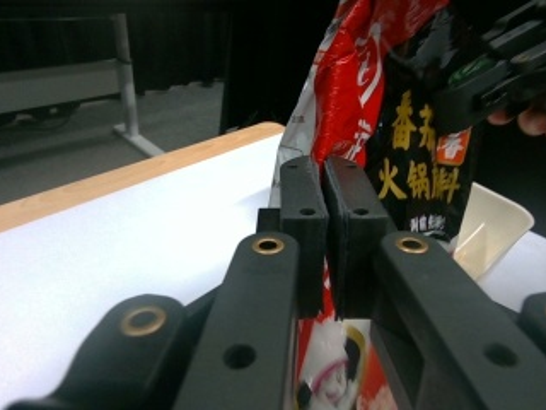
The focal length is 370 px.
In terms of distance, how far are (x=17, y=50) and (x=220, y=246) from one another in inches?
75.71

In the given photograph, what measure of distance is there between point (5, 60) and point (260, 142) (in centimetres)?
172.8

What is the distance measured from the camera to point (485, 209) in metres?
0.364

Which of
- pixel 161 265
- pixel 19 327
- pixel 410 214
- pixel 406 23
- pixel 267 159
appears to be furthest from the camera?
pixel 267 159

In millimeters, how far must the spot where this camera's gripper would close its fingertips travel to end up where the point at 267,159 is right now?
460

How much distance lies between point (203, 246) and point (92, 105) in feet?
7.197

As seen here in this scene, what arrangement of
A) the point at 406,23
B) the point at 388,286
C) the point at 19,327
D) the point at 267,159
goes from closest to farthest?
the point at 388,286
the point at 406,23
the point at 19,327
the point at 267,159

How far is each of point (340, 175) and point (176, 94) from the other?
262.0 cm

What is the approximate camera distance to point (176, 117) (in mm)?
2240

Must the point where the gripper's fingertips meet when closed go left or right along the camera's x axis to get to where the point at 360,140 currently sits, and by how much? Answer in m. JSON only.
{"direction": "right", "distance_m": 0.026}

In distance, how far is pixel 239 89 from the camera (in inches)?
63.14

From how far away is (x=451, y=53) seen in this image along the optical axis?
16.9 centimetres

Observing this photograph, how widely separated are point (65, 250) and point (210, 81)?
8.375 feet

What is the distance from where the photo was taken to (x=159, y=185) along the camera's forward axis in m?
0.474

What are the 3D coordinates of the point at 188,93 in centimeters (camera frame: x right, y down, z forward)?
(-57.4, -76.7, 257.7)

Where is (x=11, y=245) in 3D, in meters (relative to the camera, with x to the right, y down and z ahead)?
(-0.248, 0.038, 0.365)

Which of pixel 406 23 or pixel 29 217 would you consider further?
pixel 29 217

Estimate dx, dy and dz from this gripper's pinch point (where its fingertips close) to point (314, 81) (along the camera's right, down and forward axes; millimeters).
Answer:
(5, -42, 31)

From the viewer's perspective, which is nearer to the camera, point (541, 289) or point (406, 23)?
point (406, 23)

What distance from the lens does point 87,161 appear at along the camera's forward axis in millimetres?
1740

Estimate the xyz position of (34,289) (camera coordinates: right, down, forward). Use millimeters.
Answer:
(-202, 72, 326)

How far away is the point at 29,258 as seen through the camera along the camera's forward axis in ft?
1.159

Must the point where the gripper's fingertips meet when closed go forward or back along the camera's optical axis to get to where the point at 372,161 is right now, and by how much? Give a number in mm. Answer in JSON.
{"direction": "forward", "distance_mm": 59}

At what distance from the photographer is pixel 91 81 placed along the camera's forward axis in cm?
169.9

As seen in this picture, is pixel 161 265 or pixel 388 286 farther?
pixel 161 265

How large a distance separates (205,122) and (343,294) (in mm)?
2241

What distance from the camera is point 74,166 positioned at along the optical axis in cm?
170.1
